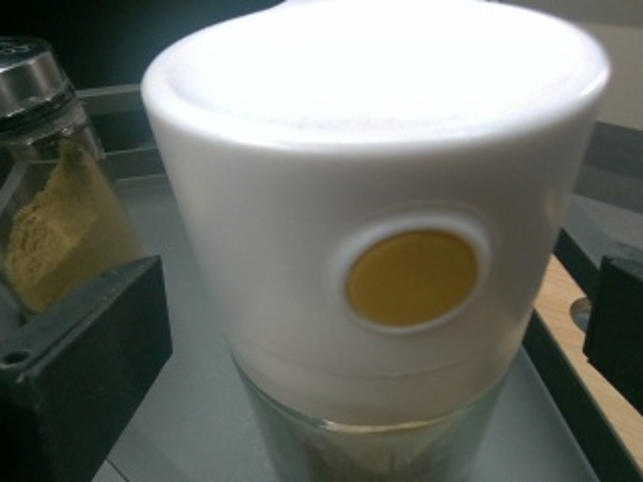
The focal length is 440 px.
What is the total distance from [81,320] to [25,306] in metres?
0.14

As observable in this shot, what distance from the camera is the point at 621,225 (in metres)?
1.26

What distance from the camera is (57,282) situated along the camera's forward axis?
0.579 feet

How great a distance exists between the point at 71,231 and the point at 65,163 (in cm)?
2.7

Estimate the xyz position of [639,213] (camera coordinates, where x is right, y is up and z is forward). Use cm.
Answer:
(98.0, 8.3, 129.6)

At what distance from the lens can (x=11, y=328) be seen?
189 millimetres

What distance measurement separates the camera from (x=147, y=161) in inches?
10.70

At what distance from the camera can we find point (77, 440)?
0.07 meters

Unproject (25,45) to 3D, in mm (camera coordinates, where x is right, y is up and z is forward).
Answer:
(-101, 67, 153)

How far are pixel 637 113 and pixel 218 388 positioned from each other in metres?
1.41

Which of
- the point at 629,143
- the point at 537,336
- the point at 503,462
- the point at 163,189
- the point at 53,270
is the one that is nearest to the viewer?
the point at 503,462

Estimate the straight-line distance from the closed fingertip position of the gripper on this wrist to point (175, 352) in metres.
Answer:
0.10

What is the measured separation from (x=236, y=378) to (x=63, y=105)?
11.4 centimetres

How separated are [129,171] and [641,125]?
137.6cm

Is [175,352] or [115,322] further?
[175,352]

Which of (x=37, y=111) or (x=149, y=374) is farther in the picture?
(x=37, y=111)

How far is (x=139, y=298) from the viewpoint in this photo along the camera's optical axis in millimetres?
82

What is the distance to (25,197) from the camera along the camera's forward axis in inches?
6.08

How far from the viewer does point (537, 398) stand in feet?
0.47

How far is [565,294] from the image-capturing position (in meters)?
0.34

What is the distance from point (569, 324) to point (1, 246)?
349 mm

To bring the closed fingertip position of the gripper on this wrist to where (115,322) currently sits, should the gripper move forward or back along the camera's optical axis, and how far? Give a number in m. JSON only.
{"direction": "back", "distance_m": 0.037}

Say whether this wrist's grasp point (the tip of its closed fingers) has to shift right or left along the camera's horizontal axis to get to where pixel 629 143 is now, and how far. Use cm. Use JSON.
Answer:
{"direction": "right", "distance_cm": 87.8}

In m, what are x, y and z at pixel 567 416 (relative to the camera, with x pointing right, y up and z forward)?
(0.079, -0.056, 0.136)

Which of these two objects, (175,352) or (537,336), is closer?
(537,336)

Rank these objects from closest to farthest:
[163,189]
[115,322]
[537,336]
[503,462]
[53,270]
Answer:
[115,322], [503,462], [537,336], [53,270], [163,189]

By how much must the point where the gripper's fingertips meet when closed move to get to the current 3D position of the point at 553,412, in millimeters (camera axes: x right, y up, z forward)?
(63, -50, 27)
